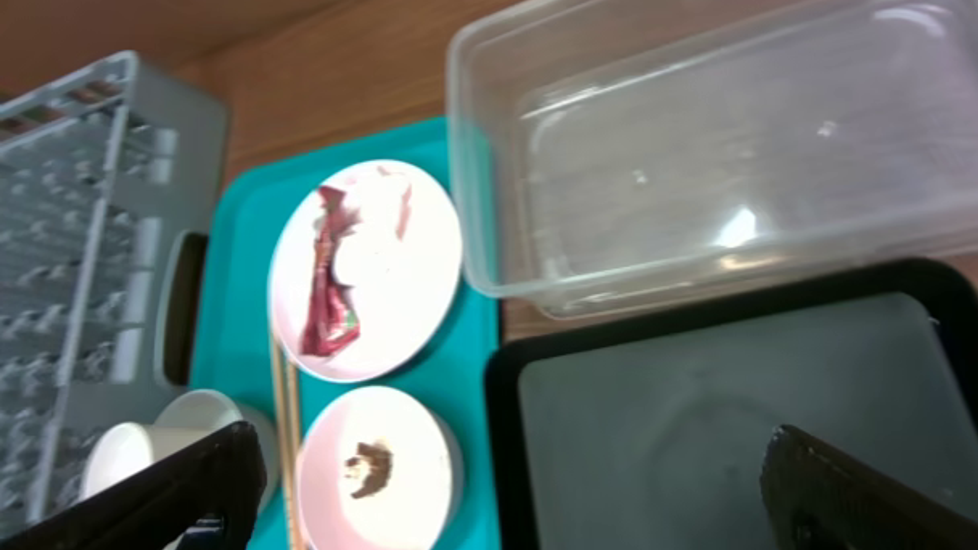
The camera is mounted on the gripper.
To retreat from the thin wooden stick at pixel (287, 407), should a gripper at the image's centre head right or left in the picture?
A: left
B: right
B
If the thin wooden stick at pixel (287, 407) were pushed sideways toward the image's middle, would it go left or right?
A: right
B: left
A
